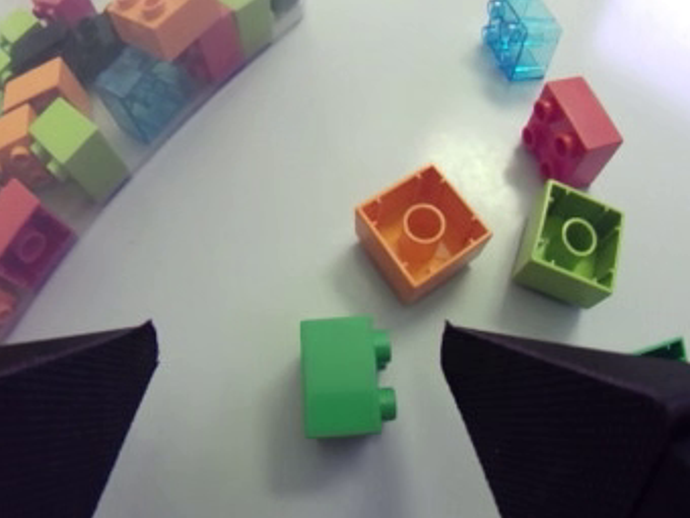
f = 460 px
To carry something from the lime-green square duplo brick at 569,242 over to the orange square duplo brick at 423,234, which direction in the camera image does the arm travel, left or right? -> Left
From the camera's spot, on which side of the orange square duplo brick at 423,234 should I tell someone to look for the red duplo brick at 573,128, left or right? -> Right
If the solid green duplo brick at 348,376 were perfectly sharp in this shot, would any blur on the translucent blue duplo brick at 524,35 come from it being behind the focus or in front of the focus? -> Behind the focus
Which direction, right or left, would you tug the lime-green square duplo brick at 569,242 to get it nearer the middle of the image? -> Left
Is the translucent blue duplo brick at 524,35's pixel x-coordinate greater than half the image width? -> Yes
